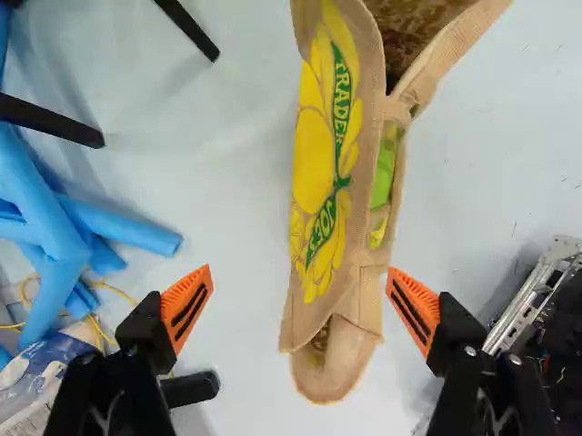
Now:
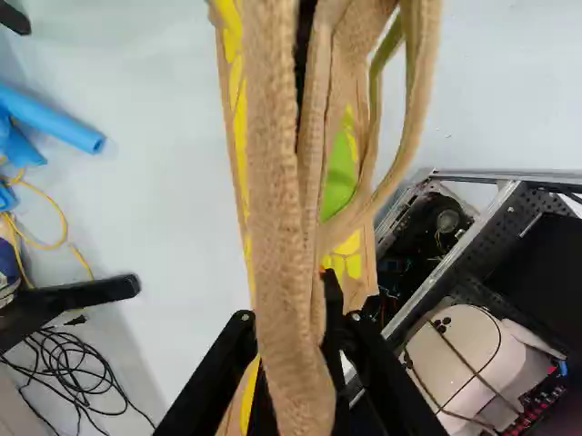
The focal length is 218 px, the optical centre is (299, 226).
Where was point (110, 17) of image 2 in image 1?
[178, 120]
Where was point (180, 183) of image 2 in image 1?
[256, 274]
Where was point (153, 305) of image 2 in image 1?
[233, 403]
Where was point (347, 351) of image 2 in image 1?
on the gripper
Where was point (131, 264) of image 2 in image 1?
[209, 358]
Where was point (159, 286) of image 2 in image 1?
[238, 383]
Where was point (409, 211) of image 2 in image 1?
[552, 295]
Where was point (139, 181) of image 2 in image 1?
[215, 276]
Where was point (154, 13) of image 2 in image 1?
[221, 110]
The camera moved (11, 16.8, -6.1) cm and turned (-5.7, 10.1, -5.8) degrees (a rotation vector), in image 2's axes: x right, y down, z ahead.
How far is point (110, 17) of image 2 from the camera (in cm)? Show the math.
Same point in image 1: (178, 120)
Lens distortion: too large to triangulate
Depth by eye ≈ 48.6 cm
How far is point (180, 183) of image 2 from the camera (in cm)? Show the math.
Same point in image 1: (256, 274)
Lens distortion: small
With the camera's turn undone = (256, 274) rotated by (5.7, -10.1, 5.8) degrees = (211, 247)
Shift in y = 247 − 183 = 64 px
Pixels from centre = 247 − 226 = 21 px
Depth = (focal length × move down − pixels from centre × move ahead) ÷ shift = (218 × 16.8 − 21 × (-6.1)) ÷ 64 = (3662.4 − (-128.1)) ÷ 64 = 3790.5 ÷ 64 = 59.2 cm
